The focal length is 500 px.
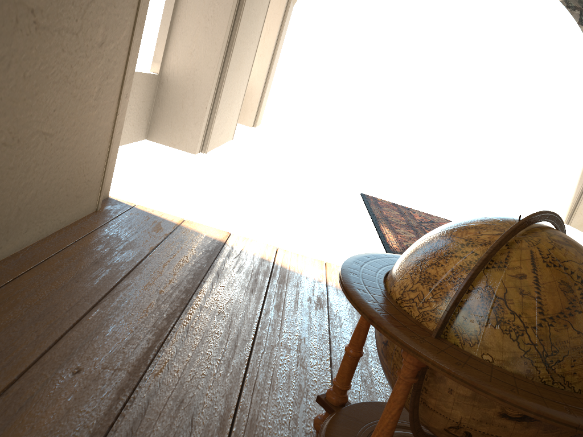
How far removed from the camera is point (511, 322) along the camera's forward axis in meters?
1.55

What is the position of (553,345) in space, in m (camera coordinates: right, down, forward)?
(0.79, 0.35, 1.52)

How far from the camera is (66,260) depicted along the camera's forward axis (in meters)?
3.55

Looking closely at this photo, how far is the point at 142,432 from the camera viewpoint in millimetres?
2211

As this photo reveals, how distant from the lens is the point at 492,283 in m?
1.61

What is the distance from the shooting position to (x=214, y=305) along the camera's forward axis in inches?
141

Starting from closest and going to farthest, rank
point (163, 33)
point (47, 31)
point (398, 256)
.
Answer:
point (398, 256)
point (47, 31)
point (163, 33)

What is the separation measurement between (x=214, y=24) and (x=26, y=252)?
6.02 meters

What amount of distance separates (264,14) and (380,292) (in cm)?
1075

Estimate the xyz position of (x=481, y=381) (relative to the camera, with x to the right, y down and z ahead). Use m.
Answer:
(0.53, 0.43, 1.41)

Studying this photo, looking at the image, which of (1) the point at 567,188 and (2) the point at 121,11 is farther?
(1) the point at 567,188

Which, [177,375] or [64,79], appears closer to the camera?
[177,375]

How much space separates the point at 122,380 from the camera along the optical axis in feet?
8.20

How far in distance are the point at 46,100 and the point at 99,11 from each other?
2.71 ft

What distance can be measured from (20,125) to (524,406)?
3.02 m

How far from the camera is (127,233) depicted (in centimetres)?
439

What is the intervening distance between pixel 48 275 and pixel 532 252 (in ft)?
9.45

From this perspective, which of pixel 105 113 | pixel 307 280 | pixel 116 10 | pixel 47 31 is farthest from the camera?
pixel 307 280

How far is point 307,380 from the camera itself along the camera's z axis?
3.02 meters

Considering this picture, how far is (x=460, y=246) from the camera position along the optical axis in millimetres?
1751

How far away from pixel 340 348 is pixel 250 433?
125 cm

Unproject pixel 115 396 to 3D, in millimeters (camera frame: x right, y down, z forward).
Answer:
(-830, 793, 2376)

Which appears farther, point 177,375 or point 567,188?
point 567,188
